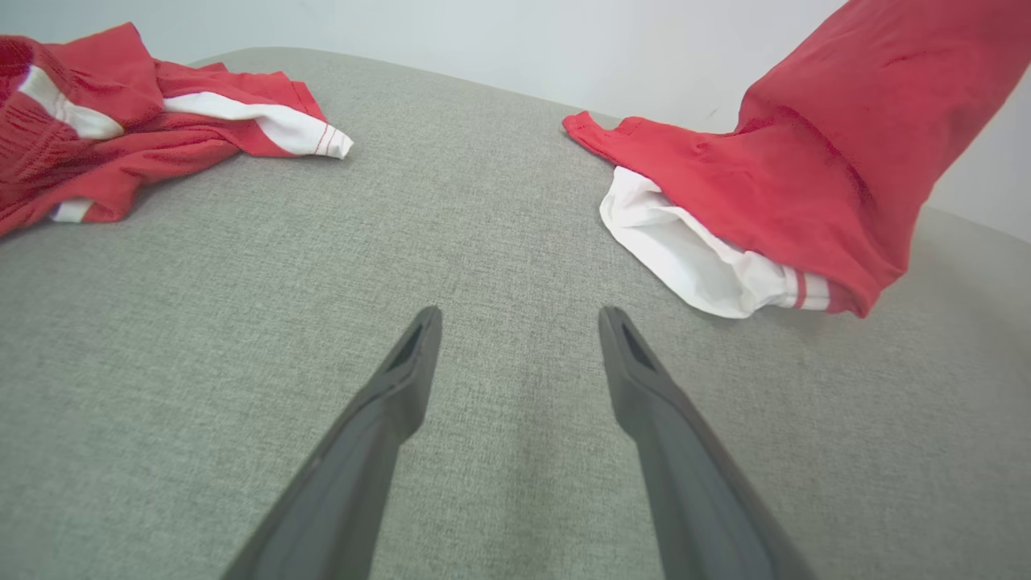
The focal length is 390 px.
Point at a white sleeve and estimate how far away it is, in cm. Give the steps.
Pixel: (685, 258)
Edges: (602, 200), (770, 305)
Size in the image = sqrt((770 - 602)^2 + (305 - 200)^2) = 198 px
Physical size: about 11.3 cm
Distance from the camera = focal length * physical size / size in the image = 390 * 11.3 / 198 = 22.3 cm
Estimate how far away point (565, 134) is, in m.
0.325
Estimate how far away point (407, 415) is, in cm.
8.4
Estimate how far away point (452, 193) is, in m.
0.237
